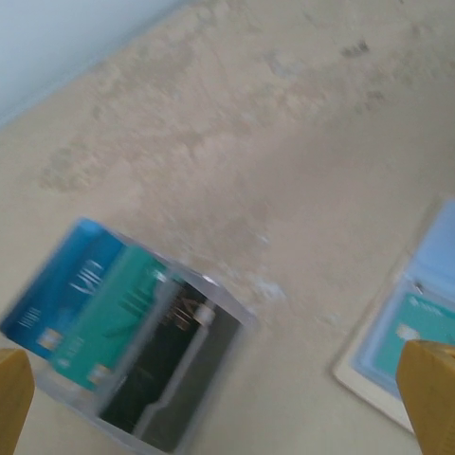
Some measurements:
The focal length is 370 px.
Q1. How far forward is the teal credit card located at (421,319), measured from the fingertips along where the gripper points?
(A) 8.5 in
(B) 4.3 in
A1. (B)

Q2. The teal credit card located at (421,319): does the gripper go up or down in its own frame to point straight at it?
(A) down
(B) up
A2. (A)

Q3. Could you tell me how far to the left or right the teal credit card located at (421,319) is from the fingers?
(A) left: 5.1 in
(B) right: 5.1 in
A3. (B)

